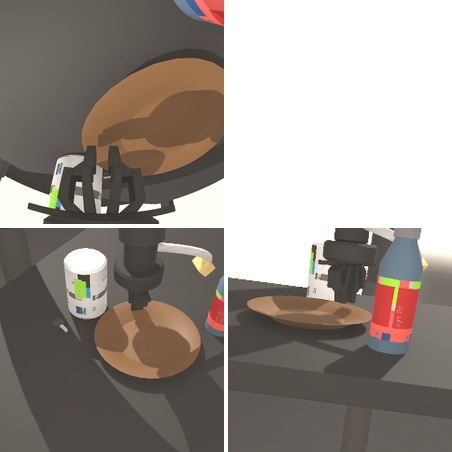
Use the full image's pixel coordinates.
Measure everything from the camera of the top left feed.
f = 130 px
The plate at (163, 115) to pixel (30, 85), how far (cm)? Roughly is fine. approx 13 cm
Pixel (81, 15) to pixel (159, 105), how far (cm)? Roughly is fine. approx 9 cm
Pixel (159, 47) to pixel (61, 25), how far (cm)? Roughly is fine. approx 7 cm
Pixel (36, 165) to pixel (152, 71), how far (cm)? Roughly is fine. approx 26 cm
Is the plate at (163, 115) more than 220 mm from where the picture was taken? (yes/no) no
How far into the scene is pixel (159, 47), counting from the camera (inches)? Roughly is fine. Somewhere near 3 in.
